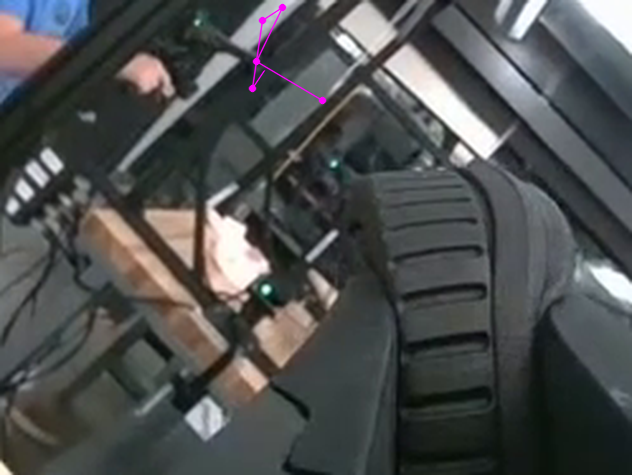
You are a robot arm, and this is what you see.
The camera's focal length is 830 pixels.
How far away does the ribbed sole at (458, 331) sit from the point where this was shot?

about 0.090 meters

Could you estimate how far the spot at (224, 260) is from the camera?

about 2.124 meters

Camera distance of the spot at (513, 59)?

about 4.501 meters

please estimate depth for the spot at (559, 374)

about 0.087 meters

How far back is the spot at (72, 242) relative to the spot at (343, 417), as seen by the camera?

about 1.777 meters

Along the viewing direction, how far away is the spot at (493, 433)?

about 0.087 meters

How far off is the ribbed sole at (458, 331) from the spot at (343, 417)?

about 0.024 meters

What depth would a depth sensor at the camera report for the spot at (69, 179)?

about 1.865 meters

